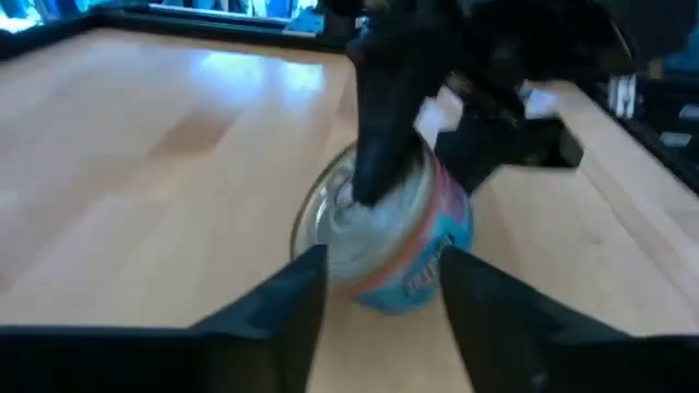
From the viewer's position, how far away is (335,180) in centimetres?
16.4

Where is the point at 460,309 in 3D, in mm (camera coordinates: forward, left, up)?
(92, -28, -29)

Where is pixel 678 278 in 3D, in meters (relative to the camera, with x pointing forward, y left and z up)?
(0.226, -0.211, -0.051)

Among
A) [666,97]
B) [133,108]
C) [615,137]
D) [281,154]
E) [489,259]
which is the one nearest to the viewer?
[489,259]

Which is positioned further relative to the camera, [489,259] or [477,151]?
[489,259]

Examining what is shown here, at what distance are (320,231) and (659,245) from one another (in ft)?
0.830

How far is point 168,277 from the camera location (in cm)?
19.5

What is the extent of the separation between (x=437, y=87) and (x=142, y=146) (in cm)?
25.2

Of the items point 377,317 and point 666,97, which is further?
point 666,97

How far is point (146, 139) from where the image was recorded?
0.301 metres

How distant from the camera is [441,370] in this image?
0.550 ft

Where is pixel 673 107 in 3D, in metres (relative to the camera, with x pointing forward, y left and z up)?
(0.506, -0.464, 0.134)

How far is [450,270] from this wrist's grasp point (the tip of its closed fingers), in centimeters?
2.0

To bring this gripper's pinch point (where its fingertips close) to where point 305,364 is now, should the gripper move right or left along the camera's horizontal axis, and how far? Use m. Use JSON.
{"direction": "left", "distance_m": 0.020}

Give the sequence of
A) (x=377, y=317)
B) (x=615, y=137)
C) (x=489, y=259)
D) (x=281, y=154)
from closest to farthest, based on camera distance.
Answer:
(x=377, y=317) → (x=489, y=259) → (x=281, y=154) → (x=615, y=137)

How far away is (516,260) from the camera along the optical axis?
22.8cm

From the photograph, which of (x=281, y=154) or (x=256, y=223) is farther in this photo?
(x=281, y=154)

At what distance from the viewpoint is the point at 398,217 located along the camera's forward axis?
138 millimetres

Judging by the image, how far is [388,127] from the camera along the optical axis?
0.513 feet

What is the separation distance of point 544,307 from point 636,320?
0.619 feet

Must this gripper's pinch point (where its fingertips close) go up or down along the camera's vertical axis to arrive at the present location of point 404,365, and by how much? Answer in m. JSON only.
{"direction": "down", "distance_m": 0.060}

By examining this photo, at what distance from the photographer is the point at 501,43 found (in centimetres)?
16.3

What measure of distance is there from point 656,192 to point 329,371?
319 mm

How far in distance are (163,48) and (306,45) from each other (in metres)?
0.193

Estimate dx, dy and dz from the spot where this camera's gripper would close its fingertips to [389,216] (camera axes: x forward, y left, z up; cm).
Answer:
(3.2, -0.5, 1.2)

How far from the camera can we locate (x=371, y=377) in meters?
0.163

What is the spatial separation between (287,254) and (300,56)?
36.5 centimetres
